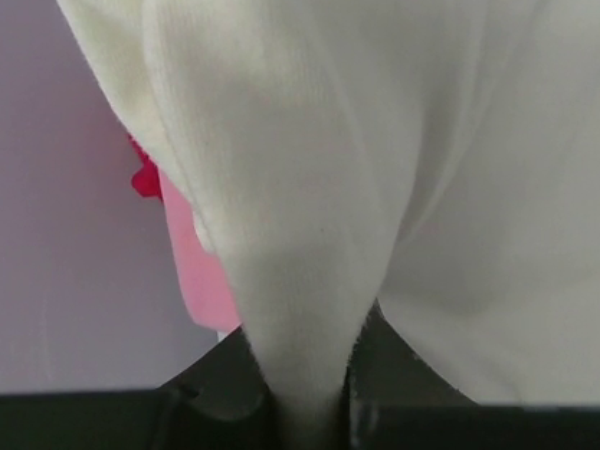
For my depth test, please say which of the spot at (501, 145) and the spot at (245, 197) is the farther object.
The spot at (501, 145).
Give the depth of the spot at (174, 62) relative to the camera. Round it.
About 9 cm.
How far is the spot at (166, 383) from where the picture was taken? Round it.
About 8 cm.
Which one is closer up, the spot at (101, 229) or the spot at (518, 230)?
The spot at (518, 230).
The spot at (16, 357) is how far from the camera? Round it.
About 40 cm.
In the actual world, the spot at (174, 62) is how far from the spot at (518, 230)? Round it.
About 18 cm.
